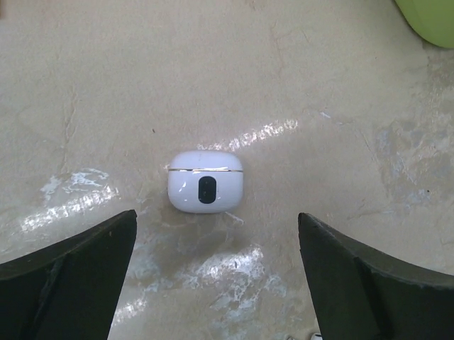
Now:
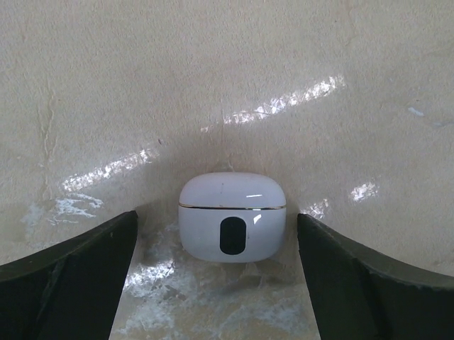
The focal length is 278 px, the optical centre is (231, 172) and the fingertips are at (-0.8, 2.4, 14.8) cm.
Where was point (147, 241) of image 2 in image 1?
[142, 205]
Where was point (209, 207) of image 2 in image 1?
[191, 170]
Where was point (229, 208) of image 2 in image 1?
[205, 170]
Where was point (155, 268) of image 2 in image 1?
[147, 225]
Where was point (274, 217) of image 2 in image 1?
[235, 177]
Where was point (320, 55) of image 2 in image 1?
[262, 77]
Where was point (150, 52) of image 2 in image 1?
[148, 70]
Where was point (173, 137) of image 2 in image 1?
[163, 128]
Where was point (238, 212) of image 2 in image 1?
[211, 173]
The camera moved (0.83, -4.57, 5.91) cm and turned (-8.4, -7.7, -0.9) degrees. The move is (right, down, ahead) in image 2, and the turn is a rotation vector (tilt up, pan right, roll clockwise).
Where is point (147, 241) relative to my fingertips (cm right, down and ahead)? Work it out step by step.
Match in image 1: (142, 205)
Lens distortion: small
Without the rotation = (142, 205) rotated by (8.4, 7.7, 0.9) degrees = (182, 163)
Shift in y = 163 - 241 = -78 px
Pixels from centre = 163 - 172 = -9 px
Depth = (focal length * move down - pixels from centre * move ahead) / shift = (278 * (-4.57) - (-9) * 5.91) / (-78) = (-1270.46 - (-53.19)) / (-78) = -1217.27 / (-78) = 15.6 cm
Right of the camera = (x - centre x) * depth / focal length = (147 - 231) * 15.6 / 278 = -4.7 cm
Down from the camera = (y - centre y) * depth / focal length = (241 - 172) * 15.6 / 278 = 3.9 cm
From the fingertips = (right, down, depth) - fingertips = (-4.7, 3.9, 15.6) - (-0.8, 2.4, 14.8) = (-3.9, 1.5, 0.8) cm
Between the fingers? maybe
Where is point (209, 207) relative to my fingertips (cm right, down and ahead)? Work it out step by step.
Match in image 1: (191, 170)
Lens distortion: small
Without the rotation = (191, 170) rotated by (8.4, 7.7, 0.9) degrees = (229, 129)
Shift in y = 129 - 207 = -78 px
Pixels from centre = 129 - 172 = -43 px
Depth = (focal length * move down - pixels from centre * move ahead) / shift = (278 * (-4.57) - (-43) * 5.91) / (-78) = (-1270.46 - (-254.13)) / (-78) = -1016.33 / (-78) = 13.0 cm
Right of the camera = (x - centre x) * depth / focal length = (209 - 231) * 13.0 / 278 = -1.0 cm
Down from the camera = (y - centre y) * depth / focal length = (207 - 172) * 13.0 / 278 = 1.6 cm
From the fingertips = (right, down, depth) - fingertips = (-1.0, 1.6, 13.0) - (-0.8, 2.4, 14.8) = (-0.2, -0.8, -1.8) cm
Between the fingers? maybe
